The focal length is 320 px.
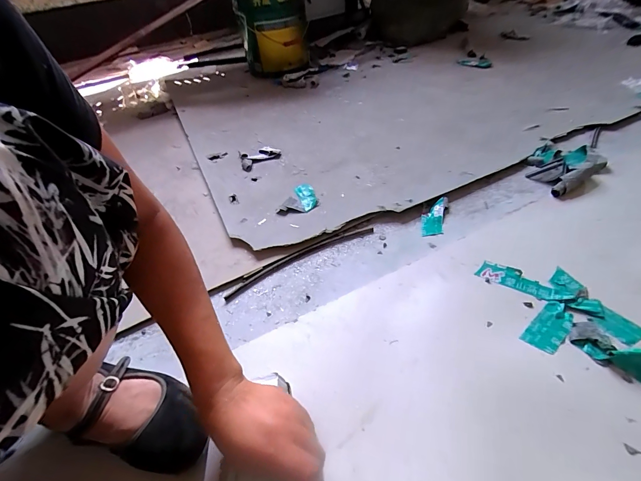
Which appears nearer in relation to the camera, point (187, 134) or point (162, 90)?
point (187, 134)

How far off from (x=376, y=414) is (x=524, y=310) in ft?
0.896

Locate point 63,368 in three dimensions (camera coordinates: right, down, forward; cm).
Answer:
(-11.3, 5.6, 14.0)

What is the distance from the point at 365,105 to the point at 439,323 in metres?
0.846

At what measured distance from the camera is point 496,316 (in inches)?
18.59

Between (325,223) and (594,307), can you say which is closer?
(594,307)

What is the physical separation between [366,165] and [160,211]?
1.856 ft

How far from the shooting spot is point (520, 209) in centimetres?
63.9

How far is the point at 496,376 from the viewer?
1.359 ft

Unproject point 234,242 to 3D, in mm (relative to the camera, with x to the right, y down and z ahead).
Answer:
(-173, 3, 638)

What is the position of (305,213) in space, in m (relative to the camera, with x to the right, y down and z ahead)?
(-0.031, -0.058, 0.672)

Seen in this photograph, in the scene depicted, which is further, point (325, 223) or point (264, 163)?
point (264, 163)

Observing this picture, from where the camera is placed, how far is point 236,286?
567 millimetres

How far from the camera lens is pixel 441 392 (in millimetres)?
412

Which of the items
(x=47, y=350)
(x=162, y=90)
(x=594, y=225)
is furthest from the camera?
(x=162, y=90)

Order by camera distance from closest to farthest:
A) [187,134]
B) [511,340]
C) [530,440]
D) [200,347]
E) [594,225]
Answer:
1. [200,347]
2. [530,440]
3. [511,340]
4. [594,225]
5. [187,134]

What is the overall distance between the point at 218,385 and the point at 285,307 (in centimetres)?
22.4

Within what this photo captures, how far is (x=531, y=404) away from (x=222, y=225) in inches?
23.54

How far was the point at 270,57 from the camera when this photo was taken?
135.9cm

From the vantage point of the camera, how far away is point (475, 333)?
45.9cm

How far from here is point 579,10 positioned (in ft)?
4.818

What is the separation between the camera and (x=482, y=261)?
550mm

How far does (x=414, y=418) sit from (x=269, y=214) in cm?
46.0
